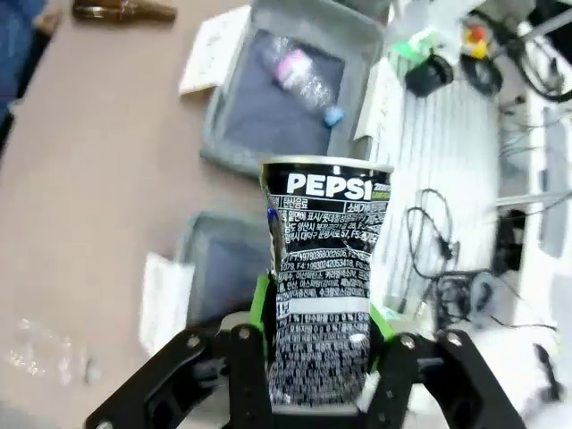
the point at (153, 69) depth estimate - 16 inches
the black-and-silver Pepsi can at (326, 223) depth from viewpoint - 5 inches
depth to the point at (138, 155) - 15 inches
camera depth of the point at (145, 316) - 15 inches
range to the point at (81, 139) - 14 inches
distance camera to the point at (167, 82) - 16 inches
